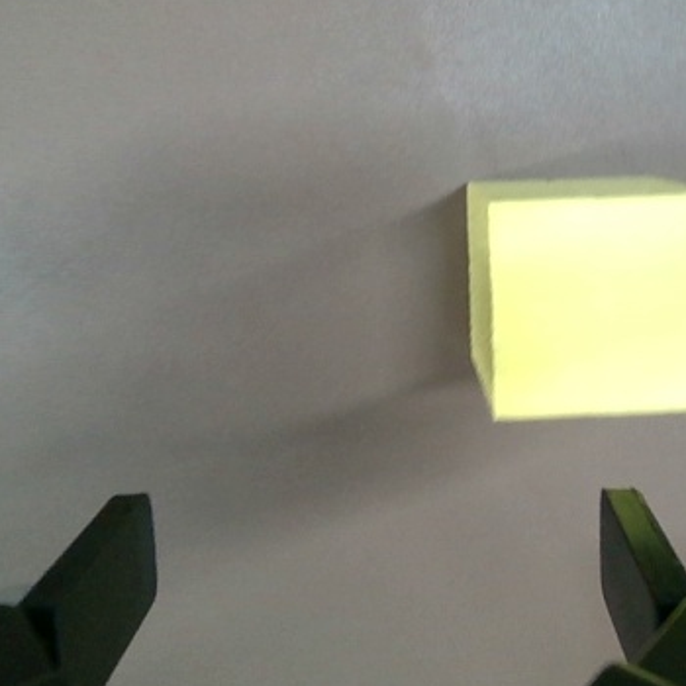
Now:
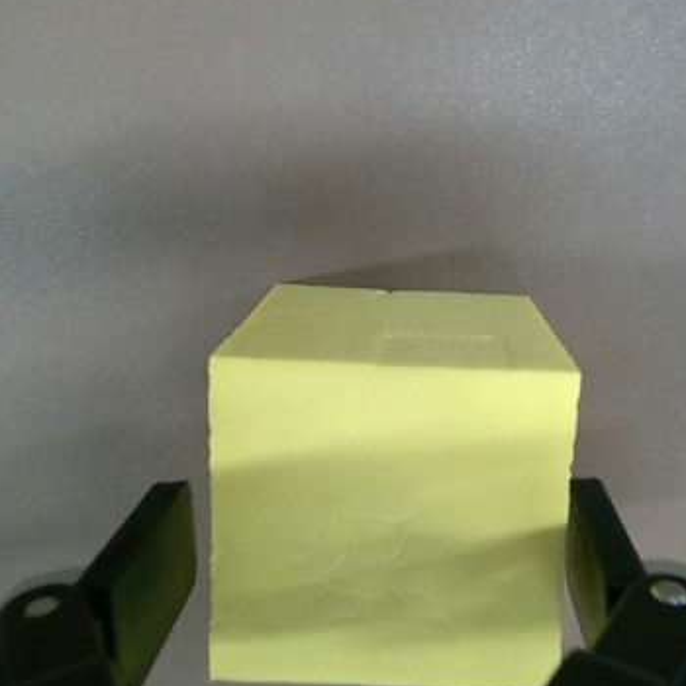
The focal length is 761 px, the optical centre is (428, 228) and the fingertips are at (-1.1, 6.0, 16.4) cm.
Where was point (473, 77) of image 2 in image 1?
[597, 22]
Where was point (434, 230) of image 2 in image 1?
[575, 136]
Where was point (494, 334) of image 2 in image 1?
[652, 183]
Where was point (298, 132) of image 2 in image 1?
[470, 75]
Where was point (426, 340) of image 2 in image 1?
[606, 194]
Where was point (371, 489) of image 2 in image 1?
[592, 283]
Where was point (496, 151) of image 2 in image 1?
[616, 76]
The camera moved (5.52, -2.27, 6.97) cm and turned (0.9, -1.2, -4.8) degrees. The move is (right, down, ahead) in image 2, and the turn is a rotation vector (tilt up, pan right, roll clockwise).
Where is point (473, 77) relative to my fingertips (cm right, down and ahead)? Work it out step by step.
Match in image 1: (597, 22)
Lens distortion: small
With the camera's turn undone = (597, 22) rotated by (-0.9, 1.2, 4.8) degrees = (629, 49)
Parallax in x = 629 - 473 = 156 px
Pixels from centre = 629 - 428 = 201 px
Depth = (focal length × move right - pixels from centre × move ahead) / parallax = (761 × 5.52 - 201 × 6.97) / 156 = (4200.72 - 1400.97) / 156 = 2799.75 / 156 = 17.9 cm
Right of the camera = (x - centre x) × depth / focal length = (473 - 428) × 17.9 / 761 = 1.1 cm
Down from the camera = (y - centre y) × depth / focal length = (77 - 228) × 17.9 / 761 = -3.6 cm
Offset = (right, down, depth) - fingertips = (1.1, -3.6, 17.9) - (-1.1, 6.0, 16.4) = (2.2, -9.6, 1.5) cm
Between the fingers? no
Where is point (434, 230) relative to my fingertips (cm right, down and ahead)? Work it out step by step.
Match in image 1: (575, 136)
Lens distortion: small
With the camera's turn undone = (575, 136) rotated by (-0.9, 1.2, 4.8) degrees = (598, 161)
Parallax in x = 598 - 434 = 164 px
Pixels from centre = 598 - 428 = 170 px
Depth = (focal length × move right - pixels from centre × move ahead) / parallax = (761 × 5.52 - 170 × 6.97) / 164 = (4200.72 - 1184.9) / 164 = 3015.82 / 164 = 18.4 cm
Right of the camera = (x - centre x) × depth / focal length = (434 - 428) × 18.4 / 761 = 0.1 cm
Down from the camera = (y - centre y) × depth / focal length = (230 - 228) × 18.4 / 761 = 0.0 cm
Offset = (right, down, depth) - fingertips = (0.1, 0.0, 18.4) - (-1.1, 6.0, 16.4) = (1.2, -6.0, 2.0) cm
Between the fingers? no
